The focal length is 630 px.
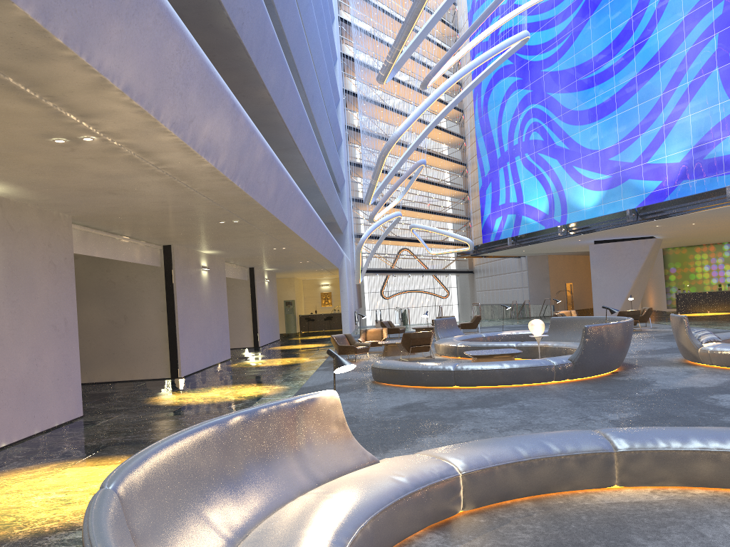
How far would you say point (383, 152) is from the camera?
24.2 meters

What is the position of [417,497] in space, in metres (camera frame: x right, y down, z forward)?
(0.36, 1.39, 4.32)

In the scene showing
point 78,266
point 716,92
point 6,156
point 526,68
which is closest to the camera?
point 6,156

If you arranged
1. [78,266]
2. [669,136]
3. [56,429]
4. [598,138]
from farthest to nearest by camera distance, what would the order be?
1. [598,138]
2. [669,136]
3. [78,266]
4. [56,429]

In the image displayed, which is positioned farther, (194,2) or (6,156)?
(194,2)

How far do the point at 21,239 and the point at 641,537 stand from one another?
349 inches

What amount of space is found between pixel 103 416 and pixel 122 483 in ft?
29.2

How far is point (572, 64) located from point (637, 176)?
7.63m

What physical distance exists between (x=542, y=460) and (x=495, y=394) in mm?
5391

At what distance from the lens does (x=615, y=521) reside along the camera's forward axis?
444 cm

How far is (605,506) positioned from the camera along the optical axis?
474cm

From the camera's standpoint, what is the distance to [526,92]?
3562cm

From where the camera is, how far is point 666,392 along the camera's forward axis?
9.56m

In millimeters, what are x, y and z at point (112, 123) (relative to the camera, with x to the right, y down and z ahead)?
(-2344, -1592, 5859)

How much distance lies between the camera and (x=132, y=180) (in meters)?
8.36

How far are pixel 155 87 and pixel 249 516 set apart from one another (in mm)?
3820

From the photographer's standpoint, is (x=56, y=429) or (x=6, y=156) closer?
(x=6, y=156)

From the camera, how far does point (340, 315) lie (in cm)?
3945

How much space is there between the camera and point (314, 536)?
3378 mm

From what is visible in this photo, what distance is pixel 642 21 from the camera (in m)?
26.6

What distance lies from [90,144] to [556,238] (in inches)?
1129

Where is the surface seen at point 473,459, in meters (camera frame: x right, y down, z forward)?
(0.83, 1.26, 4.84)

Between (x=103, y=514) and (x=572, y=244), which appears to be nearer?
(x=103, y=514)
